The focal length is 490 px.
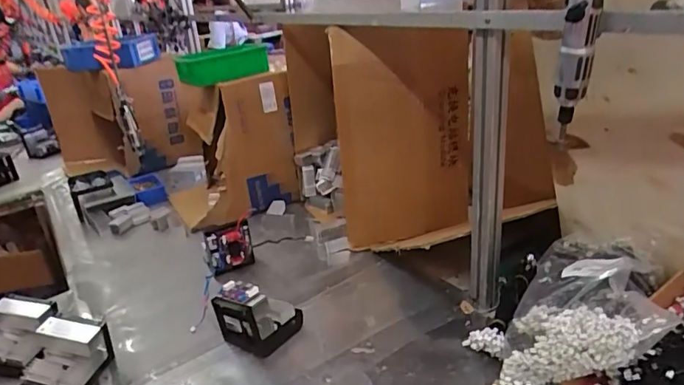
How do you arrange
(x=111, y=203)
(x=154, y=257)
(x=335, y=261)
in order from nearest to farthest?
1. (x=335, y=261)
2. (x=154, y=257)
3. (x=111, y=203)

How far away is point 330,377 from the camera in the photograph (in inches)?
32.30

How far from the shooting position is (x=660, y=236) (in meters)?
0.795

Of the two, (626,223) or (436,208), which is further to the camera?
(436,208)

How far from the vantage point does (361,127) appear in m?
1.228

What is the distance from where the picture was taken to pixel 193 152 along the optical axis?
5.949 feet

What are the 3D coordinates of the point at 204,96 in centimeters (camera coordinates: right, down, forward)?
(-38.5, -26.9, 136.2)

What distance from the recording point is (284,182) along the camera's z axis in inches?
54.76

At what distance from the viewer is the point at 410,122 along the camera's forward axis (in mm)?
1120

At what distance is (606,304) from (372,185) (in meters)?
0.754

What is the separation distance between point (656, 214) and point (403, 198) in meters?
0.647

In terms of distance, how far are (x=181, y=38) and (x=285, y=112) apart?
693mm

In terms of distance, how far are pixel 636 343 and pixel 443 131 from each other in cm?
61.8

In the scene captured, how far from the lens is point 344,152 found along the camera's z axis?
1.352 m

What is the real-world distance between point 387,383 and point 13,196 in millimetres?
1578

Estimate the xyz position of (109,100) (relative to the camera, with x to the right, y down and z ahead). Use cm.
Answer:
(-79.1, -31.4, 165.2)

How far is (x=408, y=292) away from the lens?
3.338ft

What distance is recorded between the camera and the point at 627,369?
67.4cm

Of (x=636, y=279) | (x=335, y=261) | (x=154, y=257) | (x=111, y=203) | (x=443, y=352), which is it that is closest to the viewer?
(x=636, y=279)

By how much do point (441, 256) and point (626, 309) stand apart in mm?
426

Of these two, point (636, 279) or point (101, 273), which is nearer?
point (636, 279)

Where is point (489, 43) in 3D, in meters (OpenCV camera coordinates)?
(0.218, -0.219, 0.718)

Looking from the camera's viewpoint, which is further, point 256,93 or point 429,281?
point 256,93
